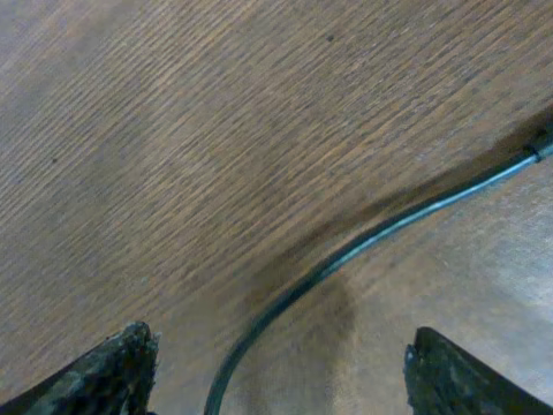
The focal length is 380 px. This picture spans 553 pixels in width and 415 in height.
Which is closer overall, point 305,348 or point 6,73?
point 305,348

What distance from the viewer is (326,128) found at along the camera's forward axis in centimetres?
13.2

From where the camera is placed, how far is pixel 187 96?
0.477 ft

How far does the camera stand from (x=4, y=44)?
0.554 feet

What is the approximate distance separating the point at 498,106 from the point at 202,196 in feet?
0.348

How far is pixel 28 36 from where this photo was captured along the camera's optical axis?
16.6 cm

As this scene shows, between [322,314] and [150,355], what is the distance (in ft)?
0.187

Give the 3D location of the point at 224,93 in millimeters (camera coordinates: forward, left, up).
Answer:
(142, 20, 43)

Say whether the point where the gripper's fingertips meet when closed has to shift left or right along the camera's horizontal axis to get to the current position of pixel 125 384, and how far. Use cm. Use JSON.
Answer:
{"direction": "left", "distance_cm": 3.4}

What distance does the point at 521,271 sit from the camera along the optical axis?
114 millimetres

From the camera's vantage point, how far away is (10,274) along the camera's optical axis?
0.158m

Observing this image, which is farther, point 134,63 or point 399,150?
point 134,63

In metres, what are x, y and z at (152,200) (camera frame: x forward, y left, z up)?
(0.145, 0.048, 0.003)

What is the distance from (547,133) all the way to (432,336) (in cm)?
7.5

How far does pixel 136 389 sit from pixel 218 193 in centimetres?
7.2

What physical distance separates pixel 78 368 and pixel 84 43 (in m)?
0.141

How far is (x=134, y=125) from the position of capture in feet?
0.491

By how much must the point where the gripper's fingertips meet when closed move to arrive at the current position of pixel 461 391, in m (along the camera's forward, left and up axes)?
(-0.026, -0.033, 0.000)

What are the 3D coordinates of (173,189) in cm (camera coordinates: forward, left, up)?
(14.4, 3.9, 0.7)

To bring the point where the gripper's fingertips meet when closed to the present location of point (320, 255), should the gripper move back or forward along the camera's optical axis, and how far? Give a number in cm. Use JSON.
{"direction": "forward", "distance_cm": 3.4}

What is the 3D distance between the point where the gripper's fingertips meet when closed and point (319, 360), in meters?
0.038

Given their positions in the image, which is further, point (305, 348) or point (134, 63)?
point (134, 63)

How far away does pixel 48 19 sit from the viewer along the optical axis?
164mm

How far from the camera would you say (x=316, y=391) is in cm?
12.6

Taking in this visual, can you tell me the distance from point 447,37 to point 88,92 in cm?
14.0
